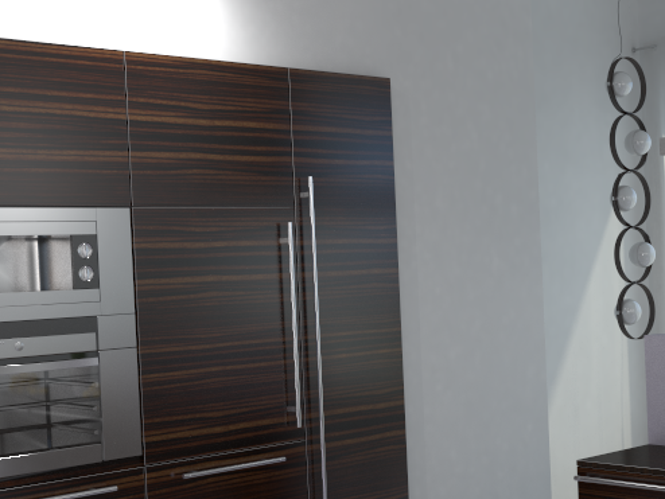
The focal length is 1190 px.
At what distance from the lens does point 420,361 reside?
5.67 meters

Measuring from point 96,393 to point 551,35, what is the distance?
4450 mm

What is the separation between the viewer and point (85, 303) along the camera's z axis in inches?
176

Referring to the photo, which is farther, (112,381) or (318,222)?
(318,222)

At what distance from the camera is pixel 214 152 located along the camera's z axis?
488cm

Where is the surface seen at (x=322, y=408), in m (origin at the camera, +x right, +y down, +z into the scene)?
(-0.04, 0.68, 5.12)

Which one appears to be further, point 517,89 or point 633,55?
point 633,55

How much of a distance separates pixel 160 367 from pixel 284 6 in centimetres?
168

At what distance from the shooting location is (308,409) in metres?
5.14

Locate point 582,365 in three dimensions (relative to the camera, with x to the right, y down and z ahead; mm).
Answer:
(1655, 767, 7837)

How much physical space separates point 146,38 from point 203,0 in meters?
0.34

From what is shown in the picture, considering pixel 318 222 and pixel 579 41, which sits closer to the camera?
pixel 318 222

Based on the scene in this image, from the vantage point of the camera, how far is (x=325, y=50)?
17.6 ft

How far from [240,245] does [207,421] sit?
2.41ft

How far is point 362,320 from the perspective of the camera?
536 cm

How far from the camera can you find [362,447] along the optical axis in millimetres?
5327

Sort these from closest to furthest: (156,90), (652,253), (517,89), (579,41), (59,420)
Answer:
1. (59,420)
2. (156,90)
3. (517,89)
4. (652,253)
5. (579,41)

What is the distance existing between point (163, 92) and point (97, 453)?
4.68ft

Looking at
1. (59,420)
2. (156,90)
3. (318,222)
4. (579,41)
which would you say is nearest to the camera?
(59,420)

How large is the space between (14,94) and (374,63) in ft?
6.04

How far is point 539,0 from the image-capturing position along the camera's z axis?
7.70 meters

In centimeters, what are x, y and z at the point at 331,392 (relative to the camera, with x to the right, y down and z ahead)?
(0, 63, 522)

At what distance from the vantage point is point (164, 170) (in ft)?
15.5
